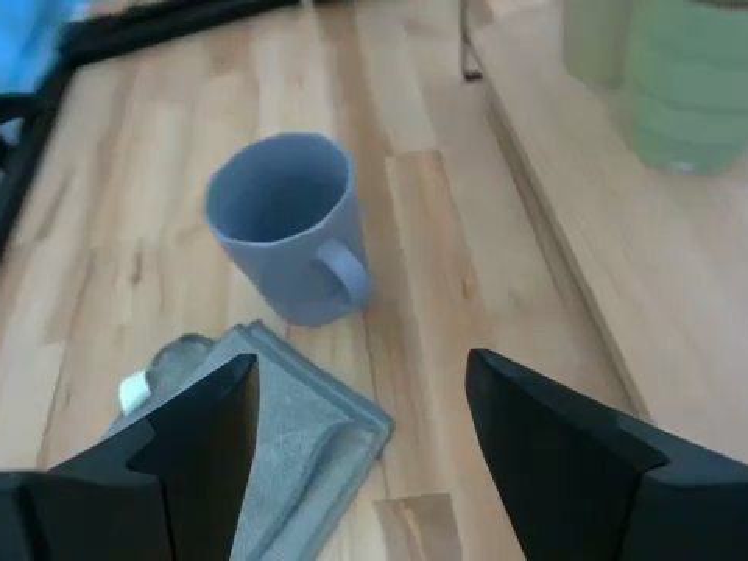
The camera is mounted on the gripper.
> Between the blue-grey mug and the handle @ column 334, row 254, which sits closer to the tool tip?
The handle
